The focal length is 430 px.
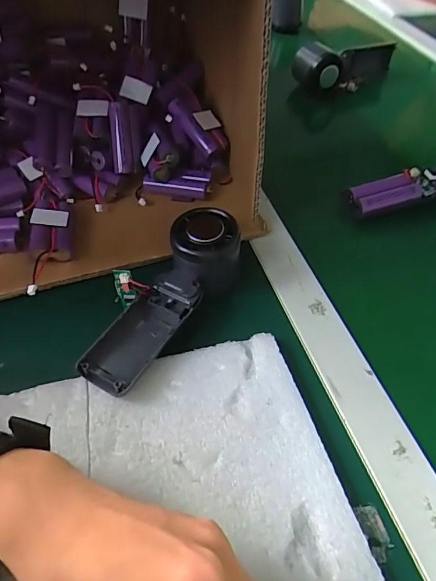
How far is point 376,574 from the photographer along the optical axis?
0.229 metres

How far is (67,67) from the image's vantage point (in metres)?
0.436

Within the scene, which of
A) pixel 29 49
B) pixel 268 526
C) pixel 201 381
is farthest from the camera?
pixel 29 49

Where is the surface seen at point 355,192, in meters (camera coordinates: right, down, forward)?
(0.140, -0.099, 0.439)

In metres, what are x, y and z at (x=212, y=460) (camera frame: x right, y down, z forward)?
(-0.004, 0.106, 0.268)

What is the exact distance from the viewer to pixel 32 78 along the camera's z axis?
44.8 centimetres

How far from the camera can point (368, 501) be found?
0.263 metres

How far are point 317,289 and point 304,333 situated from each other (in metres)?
0.047

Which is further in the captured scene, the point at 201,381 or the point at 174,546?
the point at 201,381

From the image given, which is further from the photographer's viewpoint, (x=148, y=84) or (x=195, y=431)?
(x=148, y=84)

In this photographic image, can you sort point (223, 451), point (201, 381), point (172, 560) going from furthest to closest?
point (201, 381) → point (223, 451) → point (172, 560)

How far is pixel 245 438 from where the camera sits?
0.274m

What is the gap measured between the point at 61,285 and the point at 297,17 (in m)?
0.668

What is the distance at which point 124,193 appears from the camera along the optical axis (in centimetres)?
44.5

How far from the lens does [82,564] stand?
169 millimetres

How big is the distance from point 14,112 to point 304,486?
1.372 ft

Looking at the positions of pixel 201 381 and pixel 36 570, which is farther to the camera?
pixel 201 381

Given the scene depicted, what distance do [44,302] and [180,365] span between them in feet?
0.460

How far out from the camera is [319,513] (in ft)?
0.816

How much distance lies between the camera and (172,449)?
0.271 meters

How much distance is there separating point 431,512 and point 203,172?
34.5 centimetres

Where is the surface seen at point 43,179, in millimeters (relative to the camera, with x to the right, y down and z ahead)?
(-169, -107, 416)

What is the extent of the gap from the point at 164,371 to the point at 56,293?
0.131m
